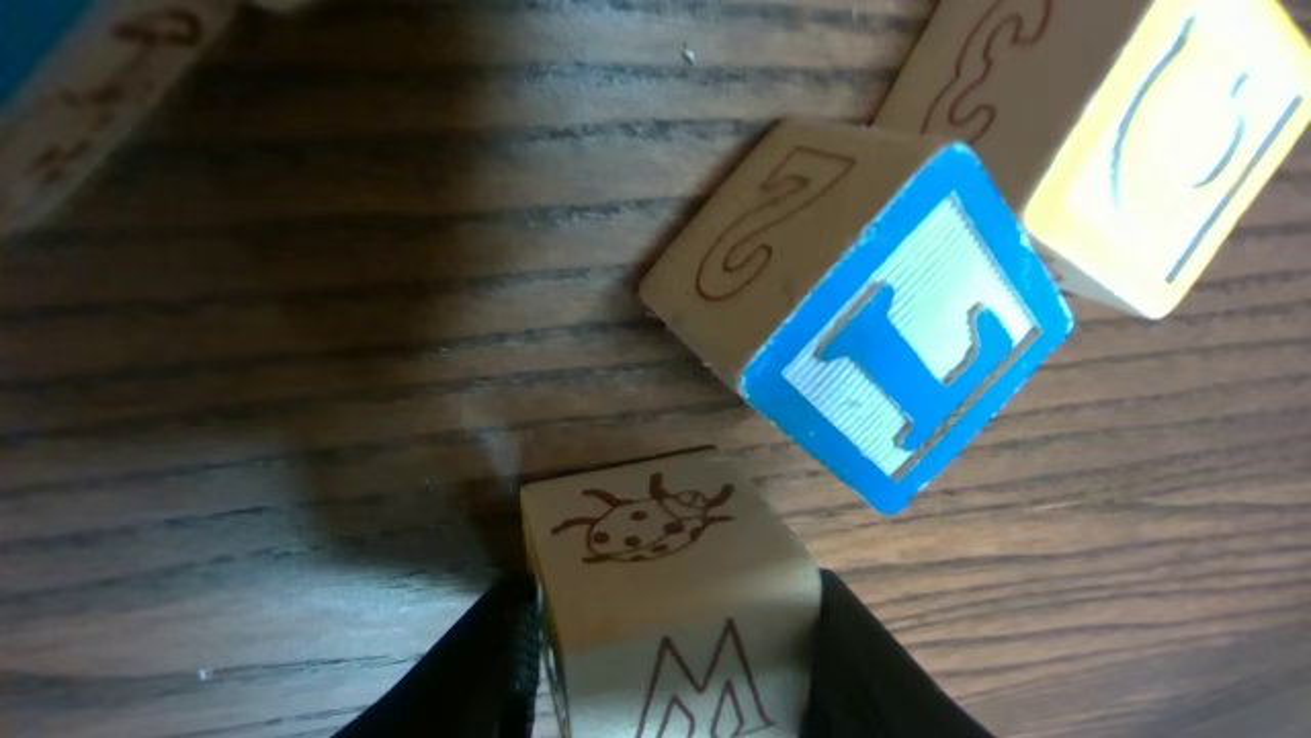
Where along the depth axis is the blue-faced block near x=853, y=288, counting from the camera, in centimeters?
Looks like 6.1 centimeters.
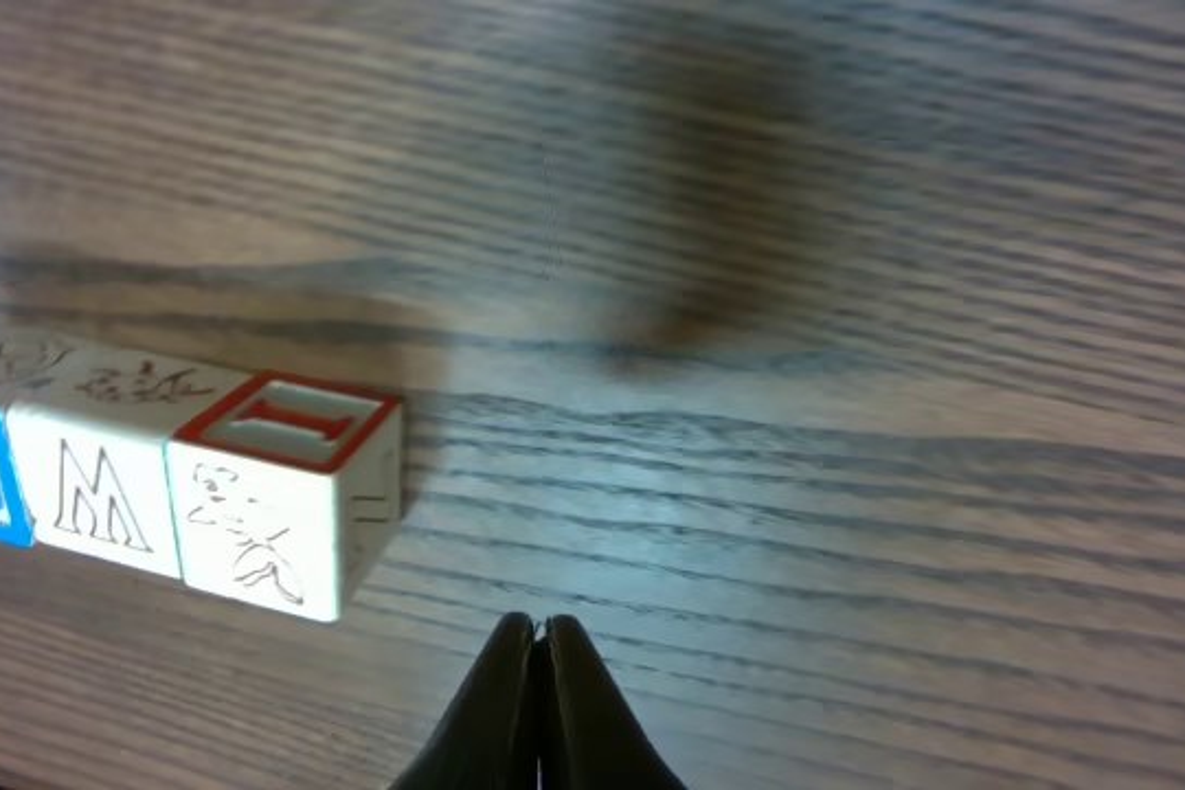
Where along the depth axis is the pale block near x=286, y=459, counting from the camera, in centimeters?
Looks like 11.3 centimeters.
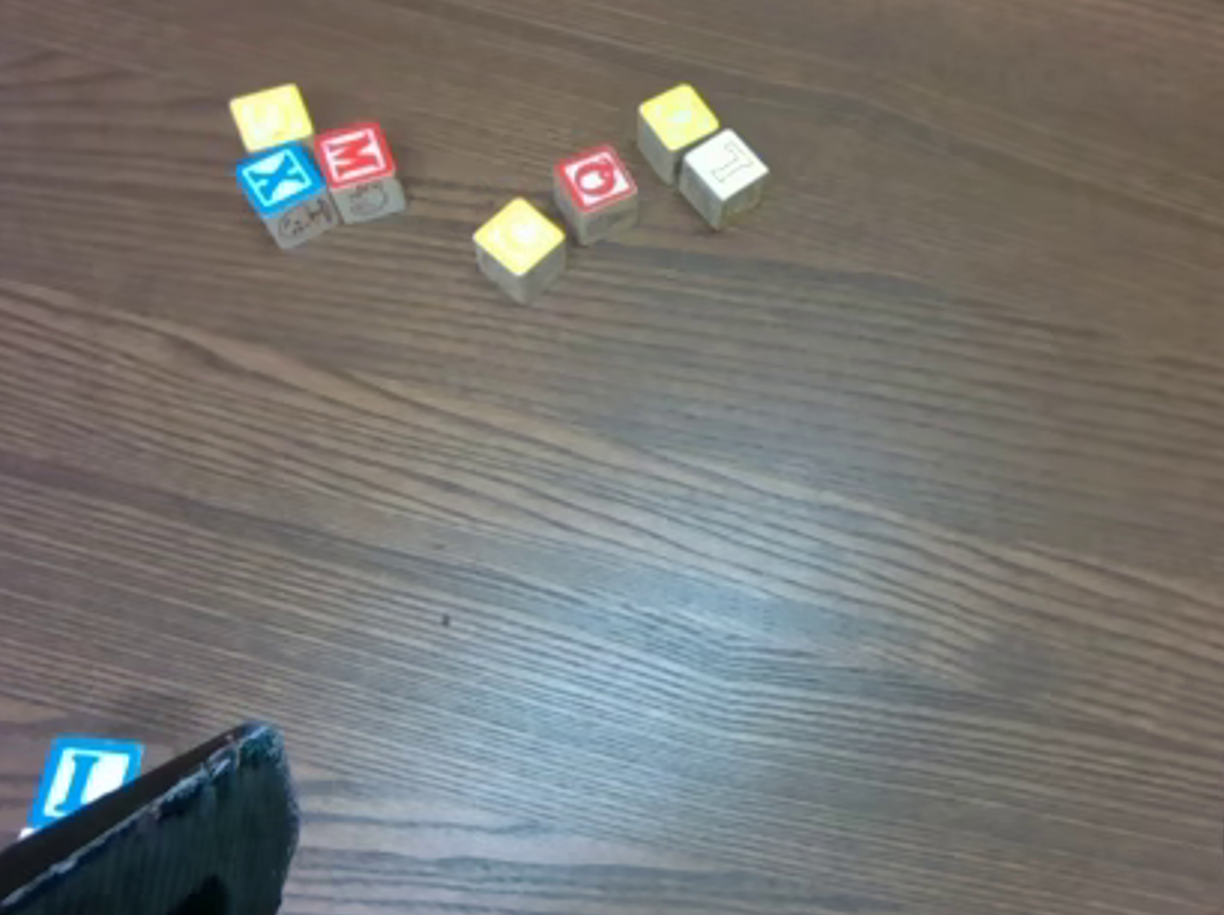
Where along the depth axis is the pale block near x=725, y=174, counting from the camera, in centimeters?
Looks like 45.9 centimeters.
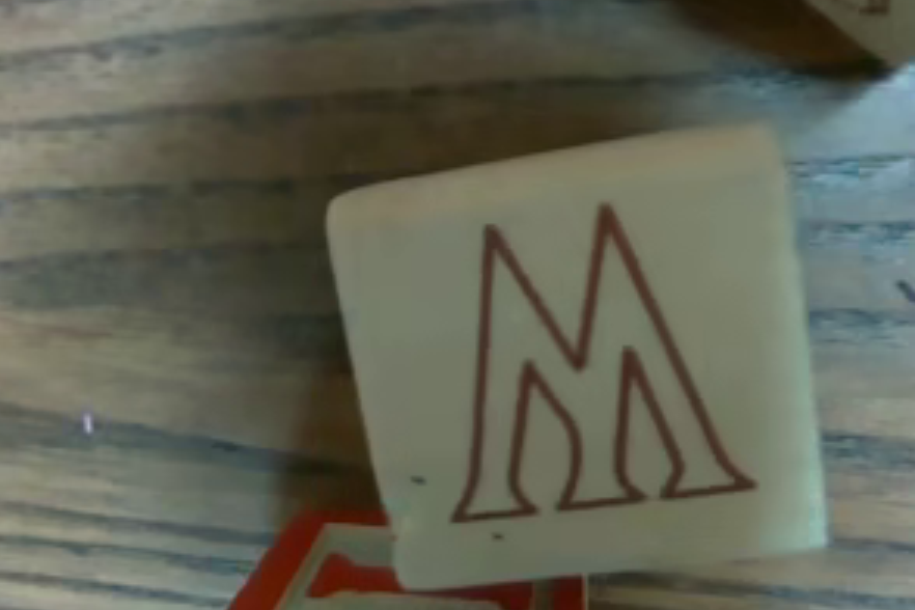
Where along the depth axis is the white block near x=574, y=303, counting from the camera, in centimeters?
Looks like 6.7 centimeters.
